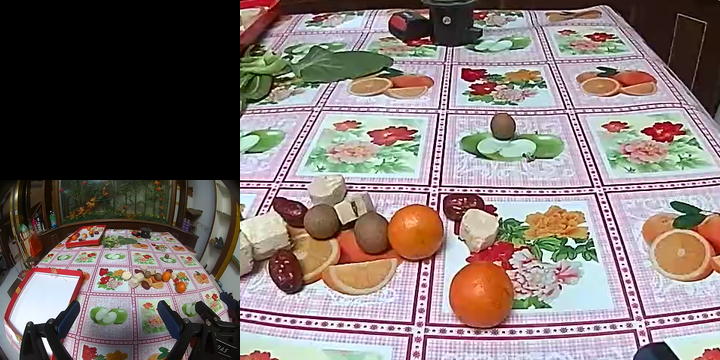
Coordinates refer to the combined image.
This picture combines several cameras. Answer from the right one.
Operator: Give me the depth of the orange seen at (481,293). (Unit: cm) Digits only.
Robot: 22
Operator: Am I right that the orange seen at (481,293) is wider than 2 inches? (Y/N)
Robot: N.
